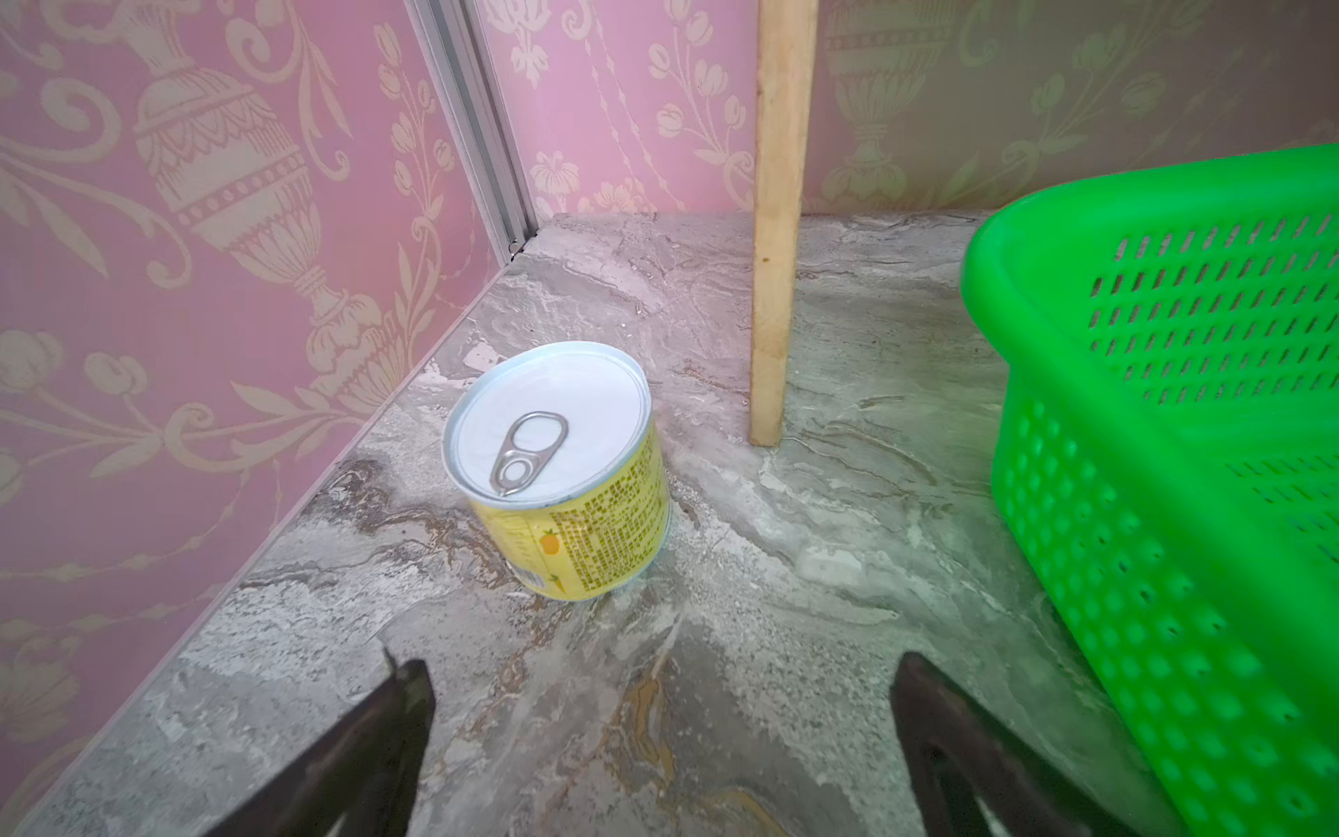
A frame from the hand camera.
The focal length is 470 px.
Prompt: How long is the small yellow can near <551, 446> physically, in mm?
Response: The length of the small yellow can near <551, 446> is about 93 mm.

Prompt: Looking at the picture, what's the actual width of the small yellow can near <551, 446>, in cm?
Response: The width of the small yellow can near <551, 446> is 6 cm.

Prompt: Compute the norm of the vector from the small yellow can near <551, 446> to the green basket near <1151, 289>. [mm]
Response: The direct distance between the small yellow can near <551, 446> and the green basket near <1151, 289> works out to 221 mm.

